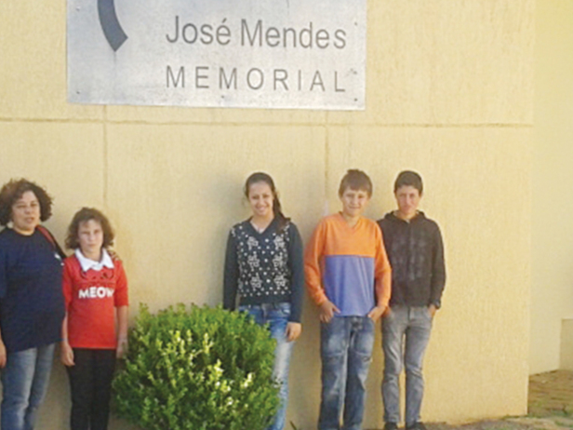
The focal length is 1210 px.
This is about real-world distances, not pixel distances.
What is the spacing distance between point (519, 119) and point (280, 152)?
74.7 inches

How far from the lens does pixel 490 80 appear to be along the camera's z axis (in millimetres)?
8643

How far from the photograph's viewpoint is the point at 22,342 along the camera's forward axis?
22.0ft

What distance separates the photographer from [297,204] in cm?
803

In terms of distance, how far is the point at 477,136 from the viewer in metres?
8.61

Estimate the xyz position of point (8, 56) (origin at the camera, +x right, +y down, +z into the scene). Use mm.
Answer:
(-1658, -948, 7132)

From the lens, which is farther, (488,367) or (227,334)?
(488,367)

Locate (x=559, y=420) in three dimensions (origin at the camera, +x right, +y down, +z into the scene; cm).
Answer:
(196, 148, 879)

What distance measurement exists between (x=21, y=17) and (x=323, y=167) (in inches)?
88.1

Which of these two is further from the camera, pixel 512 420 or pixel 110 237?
pixel 512 420

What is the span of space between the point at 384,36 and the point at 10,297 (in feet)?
10.4

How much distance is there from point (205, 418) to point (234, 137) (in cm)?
188

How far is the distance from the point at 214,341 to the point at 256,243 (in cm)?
75

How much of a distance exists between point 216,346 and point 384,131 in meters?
2.11

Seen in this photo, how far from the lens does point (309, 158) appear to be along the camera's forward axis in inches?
317

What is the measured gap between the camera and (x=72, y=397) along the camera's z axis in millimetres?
7075

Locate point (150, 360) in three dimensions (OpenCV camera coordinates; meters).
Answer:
(-0.80, 0.85, 7.02)

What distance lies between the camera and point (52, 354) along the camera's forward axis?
274 inches

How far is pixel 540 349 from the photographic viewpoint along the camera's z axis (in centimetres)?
1070

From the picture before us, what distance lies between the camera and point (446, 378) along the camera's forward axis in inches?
339
